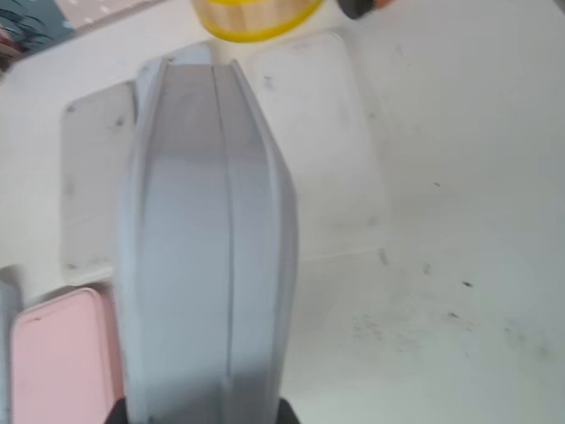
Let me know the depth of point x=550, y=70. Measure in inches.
I'd estimate 15.7 inches.
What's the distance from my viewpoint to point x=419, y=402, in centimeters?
Close to 32.1 centimeters.
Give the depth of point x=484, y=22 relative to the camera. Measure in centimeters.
Point x=484, y=22 sits about 42.4 centimeters away.
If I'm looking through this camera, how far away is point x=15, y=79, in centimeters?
Close to 49.1 centimeters.
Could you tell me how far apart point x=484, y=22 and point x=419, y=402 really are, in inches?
Roughly 12.7 inches.
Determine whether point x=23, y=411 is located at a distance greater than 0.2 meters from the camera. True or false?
true
